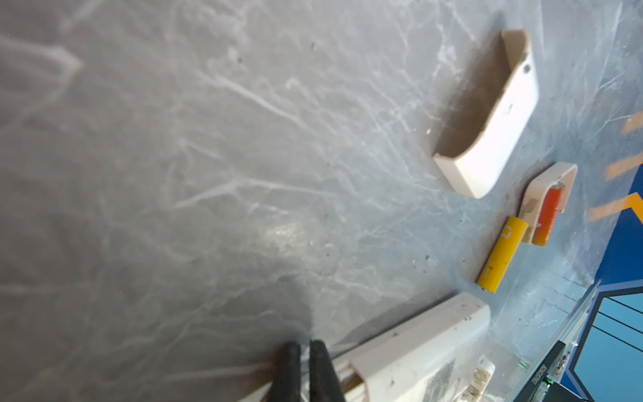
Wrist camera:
Find the distance between pixel 131,325 and the camera.
(A) 6 cm
(B) 3 cm
(C) 2 cm
Answer:
A
pixel 322,112 further than 4 cm from cam
(A) No
(B) Yes
Answer:
B
Please tell me the depth of pixel 411,100 as seen from the camera.
(A) 10 cm
(B) 7 cm
(C) 20 cm
(D) 14 cm
Answer:
A
